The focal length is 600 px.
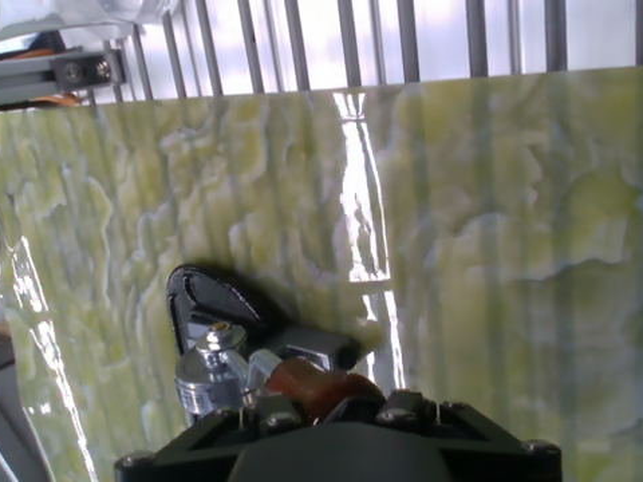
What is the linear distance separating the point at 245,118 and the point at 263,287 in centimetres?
13.0

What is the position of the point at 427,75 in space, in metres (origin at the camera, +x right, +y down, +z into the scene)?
(0.059, -0.091, 0.331)

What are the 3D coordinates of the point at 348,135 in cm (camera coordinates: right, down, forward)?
(1.7, -6.6, 37.6)

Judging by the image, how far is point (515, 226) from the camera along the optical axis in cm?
32.6

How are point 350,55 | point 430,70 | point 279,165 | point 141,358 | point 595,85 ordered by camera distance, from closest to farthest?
1. point 595,85
2. point 430,70
3. point 350,55
4. point 279,165
5. point 141,358

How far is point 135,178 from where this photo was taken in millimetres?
532

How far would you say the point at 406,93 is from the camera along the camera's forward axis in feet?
1.120

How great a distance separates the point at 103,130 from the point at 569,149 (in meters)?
0.399

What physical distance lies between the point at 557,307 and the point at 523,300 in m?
0.019

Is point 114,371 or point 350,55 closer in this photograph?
point 350,55

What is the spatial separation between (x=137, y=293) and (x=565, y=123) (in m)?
0.433

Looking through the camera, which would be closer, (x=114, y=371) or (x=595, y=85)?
(x=595, y=85)

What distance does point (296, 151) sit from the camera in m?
0.407

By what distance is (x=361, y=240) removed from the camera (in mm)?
397

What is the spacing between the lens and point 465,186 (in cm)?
33.7

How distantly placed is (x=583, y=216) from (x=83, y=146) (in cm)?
44.5

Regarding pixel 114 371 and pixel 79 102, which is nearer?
pixel 79 102

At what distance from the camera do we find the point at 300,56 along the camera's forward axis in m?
0.382

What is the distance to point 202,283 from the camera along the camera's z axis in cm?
49.5

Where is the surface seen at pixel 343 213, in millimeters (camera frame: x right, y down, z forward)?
(15, -18, 398)

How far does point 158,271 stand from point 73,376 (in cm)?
26.6

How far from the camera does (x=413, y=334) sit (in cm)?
39.4

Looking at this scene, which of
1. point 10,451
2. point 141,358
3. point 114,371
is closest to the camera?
point 141,358
